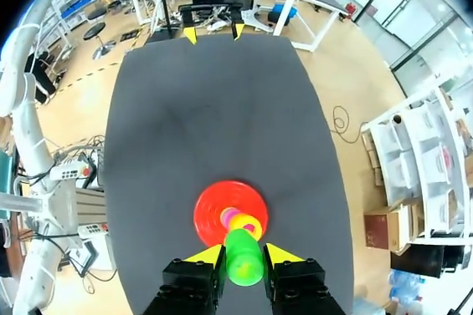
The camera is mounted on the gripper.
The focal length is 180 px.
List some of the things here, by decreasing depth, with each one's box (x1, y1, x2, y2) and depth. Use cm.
cardboard box: [362, 131, 376, 151], 145.8 cm
cardboard box: [368, 149, 380, 169], 143.8 cm
cardboard box: [373, 168, 384, 186], 140.7 cm
white plastic bin: [378, 122, 402, 153], 130.6 cm
white plastic bin: [387, 156, 410, 189], 125.4 cm
white shelf: [370, 125, 417, 206], 125.2 cm
cardboard box: [364, 203, 410, 251], 104.6 cm
red plate: [193, 180, 268, 247], 39.7 cm

